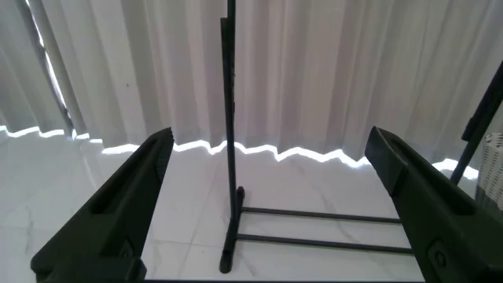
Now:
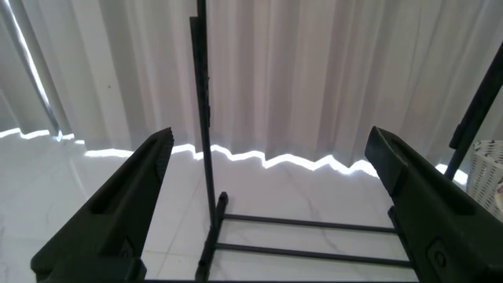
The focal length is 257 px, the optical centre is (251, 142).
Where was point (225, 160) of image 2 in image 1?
[241, 154]
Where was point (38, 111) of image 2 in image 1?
[54, 111]
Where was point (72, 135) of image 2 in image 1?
[87, 135]
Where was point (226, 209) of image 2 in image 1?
[244, 202]
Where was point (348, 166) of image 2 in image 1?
[356, 160]
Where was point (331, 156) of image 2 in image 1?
[340, 150]
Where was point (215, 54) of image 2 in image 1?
hidden
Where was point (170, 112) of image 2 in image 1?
[185, 110]
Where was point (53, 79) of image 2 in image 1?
[72, 79]
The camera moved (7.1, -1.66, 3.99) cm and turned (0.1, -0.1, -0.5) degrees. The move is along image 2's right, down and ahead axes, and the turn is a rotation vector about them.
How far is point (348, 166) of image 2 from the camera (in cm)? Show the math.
In image 1: (356, 160)
Lens distortion: small
Corrected for the turn = (356, 160) rotated by (-0.1, 0.1, 0.5) degrees = (356, 161)
Disparity in x = 356 − 348 = 8 px, too small to triangulate
Depth by eye ≈ 132.3 cm
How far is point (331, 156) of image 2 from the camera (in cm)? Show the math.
In image 1: (340, 150)
Lens distortion: small
Corrected for the turn = (340, 150) rotated by (-0.1, 0.1, 0.5) degrees = (340, 151)
Disparity in x = 340 − 331 = 9 px, too small to triangulate
Depth by eye ≈ 135.6 cm
